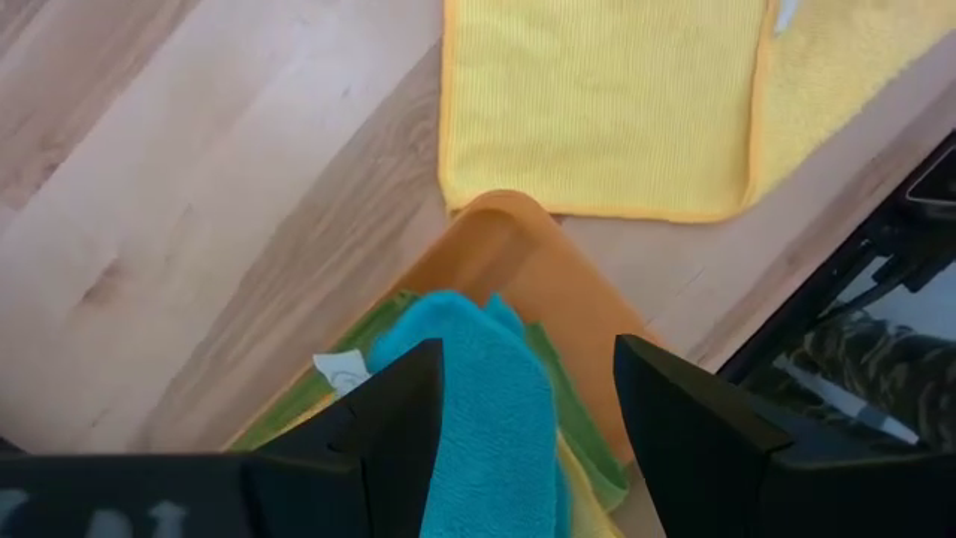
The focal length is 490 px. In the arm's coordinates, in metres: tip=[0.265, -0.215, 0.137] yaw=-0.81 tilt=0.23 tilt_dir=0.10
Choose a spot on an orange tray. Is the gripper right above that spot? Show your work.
Orange tray: pixel (514, 245)
Where the gripper would land: (464, 265)
Gap right in the image: about 0.025 m
Gap up in the image: about 0.011 m
Image right, in the arm's axes = (cos(yaw), sin(yaw)) = (cos(-0.81), sin(-0.81)) = (0.689, -0.724)
Image up, in the arm's axes = (-sin(yaw), cos(yaw)) = (0.724, 0.689)
Move = gap right * image right + gap up * image up = 0.025 * (0.689, -0.724) + 0.011 * (0.724, 0.689) = (0.025, -0.011) m
Goal = tip + move = (0.265, -0.215) + (0.025, -0.011) = (0.290, -0.226) m
Length of the move = sqrt(0.025^2 + (-0.011)^2) = 0.027 m
Lined up (within 0.02 m)? 0.027 >= 0.02, so no
